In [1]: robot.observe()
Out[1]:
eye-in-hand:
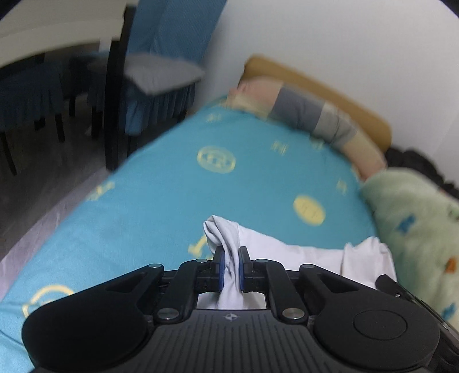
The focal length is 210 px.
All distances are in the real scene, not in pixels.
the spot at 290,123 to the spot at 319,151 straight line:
0.14 meters
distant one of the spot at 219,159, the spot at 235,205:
the spot at 219,159
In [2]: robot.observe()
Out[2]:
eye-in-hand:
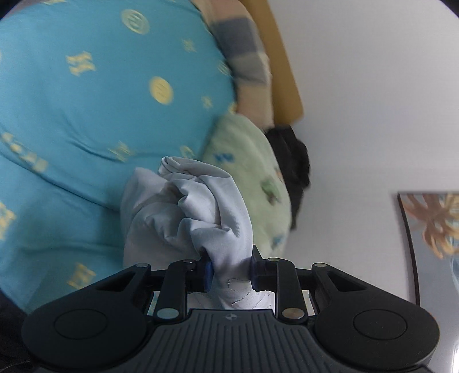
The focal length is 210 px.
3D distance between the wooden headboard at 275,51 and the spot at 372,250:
1.09 meters
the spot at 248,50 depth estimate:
0.71 meters
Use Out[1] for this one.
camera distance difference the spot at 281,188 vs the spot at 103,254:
0.21 meters
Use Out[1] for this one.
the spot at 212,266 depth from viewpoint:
0.11 meters
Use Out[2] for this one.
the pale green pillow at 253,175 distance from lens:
0.60 meters
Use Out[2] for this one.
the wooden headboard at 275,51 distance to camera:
0.91 meters
